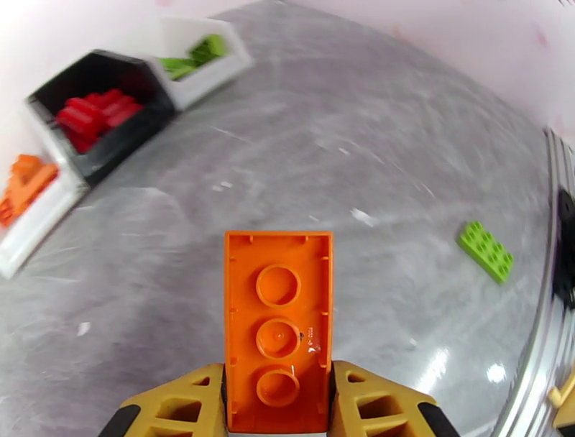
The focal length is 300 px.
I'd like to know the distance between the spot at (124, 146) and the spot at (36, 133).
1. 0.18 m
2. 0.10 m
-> 2.
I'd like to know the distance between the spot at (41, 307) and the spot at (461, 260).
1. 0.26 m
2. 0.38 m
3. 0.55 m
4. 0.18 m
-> 2.
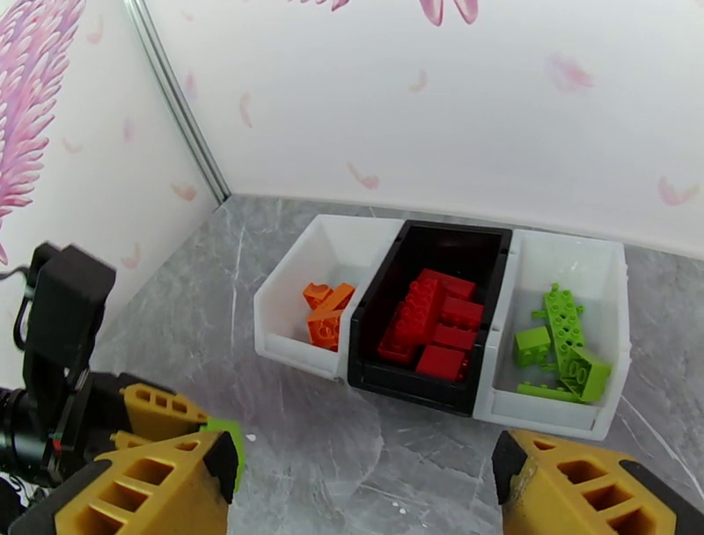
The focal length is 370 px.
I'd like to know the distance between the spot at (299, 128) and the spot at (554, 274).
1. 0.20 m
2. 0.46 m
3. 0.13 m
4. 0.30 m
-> 2.
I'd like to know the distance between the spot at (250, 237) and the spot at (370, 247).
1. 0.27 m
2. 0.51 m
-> 1.
